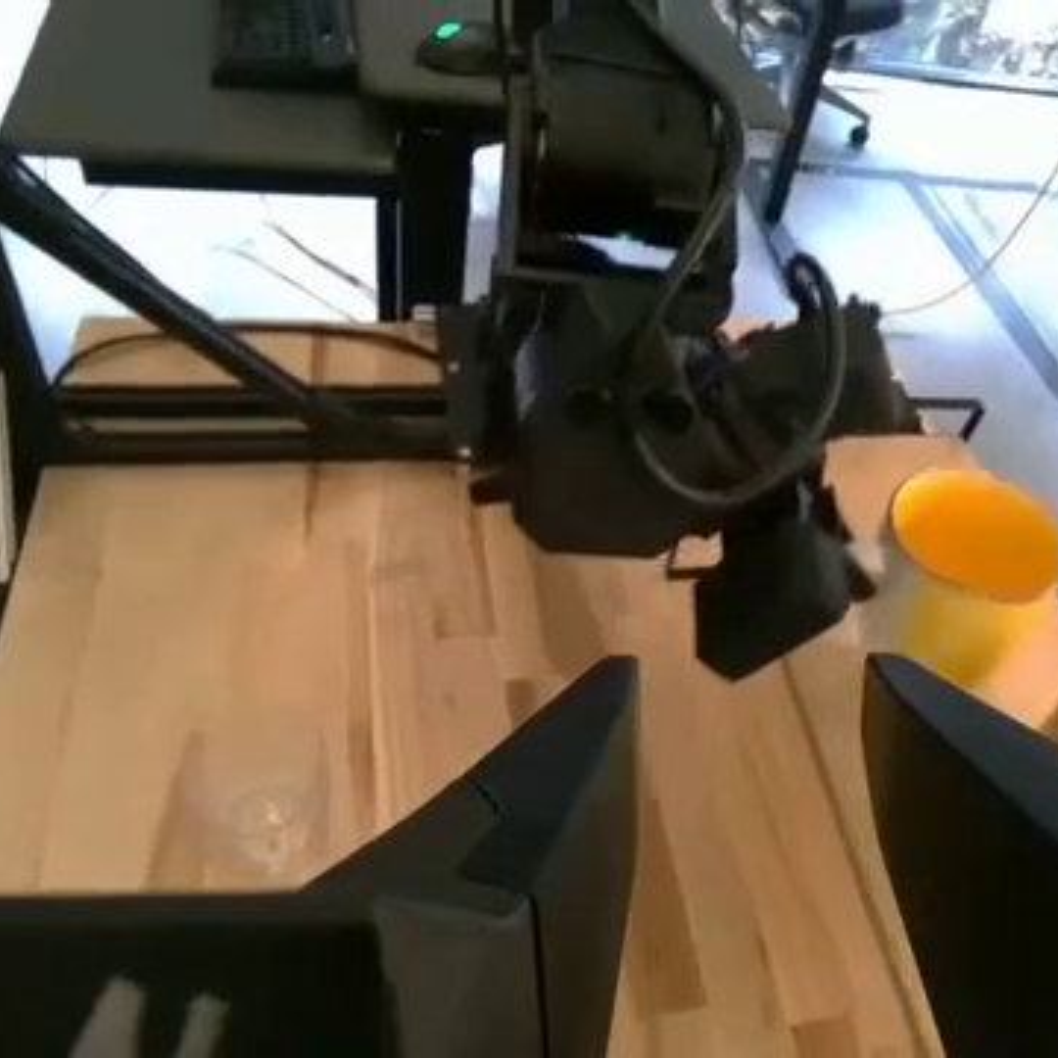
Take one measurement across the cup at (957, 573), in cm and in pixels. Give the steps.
Physical size ≈ 7.9 cm
Opposite edges: (883, 541), (1042, 611)
Size in the image = √((1042 − 883)² + (611 − 541)²) = 174 px
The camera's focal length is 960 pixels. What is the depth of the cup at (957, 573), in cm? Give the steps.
Distance = focal length × physical size / size in the image = 960 × 7.9 / 174 = 43.6 cm
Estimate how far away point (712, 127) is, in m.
0.325
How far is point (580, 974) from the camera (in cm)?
7.2
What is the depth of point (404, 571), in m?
0.705
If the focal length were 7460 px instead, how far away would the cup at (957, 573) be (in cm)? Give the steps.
Distance = focal length × physical size / size in the image = 7460 × 7.9 / 174 = 338.7 cm
